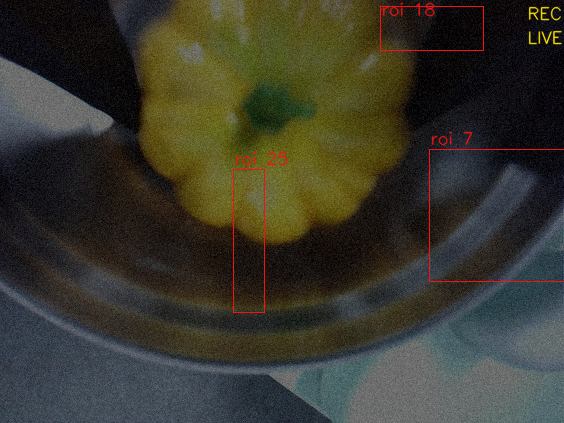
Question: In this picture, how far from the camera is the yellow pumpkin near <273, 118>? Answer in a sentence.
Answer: The z-distance from the camera to the yellow pumpkin near <273, 118> is 9.0cm.

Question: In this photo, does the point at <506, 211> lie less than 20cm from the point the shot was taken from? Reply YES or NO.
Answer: YES

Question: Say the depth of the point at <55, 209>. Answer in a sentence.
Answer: Along the camera's viewing axis, the point at <55, 209> is 9.8cm out.

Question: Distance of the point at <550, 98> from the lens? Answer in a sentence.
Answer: The depth of the point at <550, 98> is 9.7cm.

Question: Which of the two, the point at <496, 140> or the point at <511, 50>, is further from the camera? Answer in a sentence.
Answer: Comparing the point at <496, 140> with the point at <511, 50>, the object at greater depth is the point at <496, 140>.

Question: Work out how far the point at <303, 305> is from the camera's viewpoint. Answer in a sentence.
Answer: Looking through the camera, the point at <303, 305> is about 9.5cm away.

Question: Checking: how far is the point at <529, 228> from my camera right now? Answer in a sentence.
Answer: The point at <529, 228> is at a depth of 8.7cm.

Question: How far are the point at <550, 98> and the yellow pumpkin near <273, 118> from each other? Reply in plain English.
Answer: Straight-line distance, the point at <550, 98> to the yellow pumpkin near <273, 118>: 6.8cm.

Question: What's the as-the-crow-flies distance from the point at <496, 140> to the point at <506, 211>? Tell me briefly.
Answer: Straight-line distance, the point at <496, 140> to the point at <506, 211>: 2.3cm.

